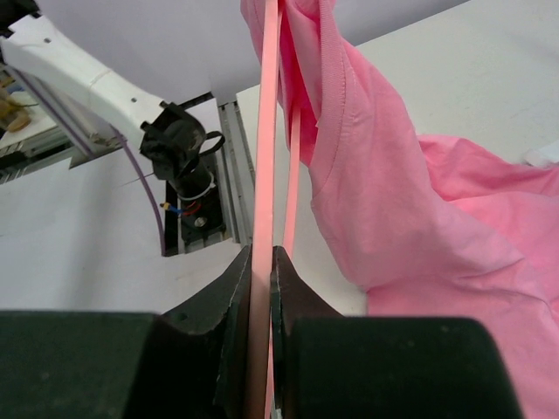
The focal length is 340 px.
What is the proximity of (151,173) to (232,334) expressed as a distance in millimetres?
648

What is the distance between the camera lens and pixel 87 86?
1.432 ft

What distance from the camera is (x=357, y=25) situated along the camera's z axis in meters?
0.75

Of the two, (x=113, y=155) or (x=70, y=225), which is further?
(x=113, y=155)

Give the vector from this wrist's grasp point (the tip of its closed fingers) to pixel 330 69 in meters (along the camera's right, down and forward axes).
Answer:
(0.035, -0.099, 0.044)

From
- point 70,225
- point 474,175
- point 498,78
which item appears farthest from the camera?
point 70,225

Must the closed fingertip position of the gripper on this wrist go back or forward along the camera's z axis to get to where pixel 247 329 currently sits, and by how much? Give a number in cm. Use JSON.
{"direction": "back", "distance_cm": 4.6}

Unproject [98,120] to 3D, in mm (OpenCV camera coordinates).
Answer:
(-411, -212, 768)

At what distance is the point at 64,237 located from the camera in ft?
2.04

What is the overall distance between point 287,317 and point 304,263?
14.11 inches

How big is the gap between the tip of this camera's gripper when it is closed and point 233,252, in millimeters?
334

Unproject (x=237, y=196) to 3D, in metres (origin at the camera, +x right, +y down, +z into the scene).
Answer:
(-0.069, -0.029, 0.558)

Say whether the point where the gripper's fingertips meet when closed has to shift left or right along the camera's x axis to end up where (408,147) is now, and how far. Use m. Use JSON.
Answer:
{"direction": "right", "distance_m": 0.093}

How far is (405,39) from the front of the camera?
705 millimetres

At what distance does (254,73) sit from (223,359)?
2.605ft

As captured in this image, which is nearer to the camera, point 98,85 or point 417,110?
point 98,85

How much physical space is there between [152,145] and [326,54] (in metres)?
0.34

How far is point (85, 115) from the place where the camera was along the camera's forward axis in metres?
0.74

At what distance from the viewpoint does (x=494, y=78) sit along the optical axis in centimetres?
54.5

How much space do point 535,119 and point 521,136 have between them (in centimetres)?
4.0

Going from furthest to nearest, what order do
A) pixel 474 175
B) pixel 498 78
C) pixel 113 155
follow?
pixel 113 155
pixel 498 78
pixel 474 175

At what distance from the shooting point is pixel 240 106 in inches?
28.81

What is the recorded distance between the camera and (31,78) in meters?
0.62

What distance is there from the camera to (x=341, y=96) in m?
0.20

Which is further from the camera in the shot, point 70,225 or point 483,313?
point 70,225

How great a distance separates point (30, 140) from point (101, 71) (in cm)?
59.7

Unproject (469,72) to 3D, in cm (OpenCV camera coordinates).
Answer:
(32.2, -24.1, 57.5)
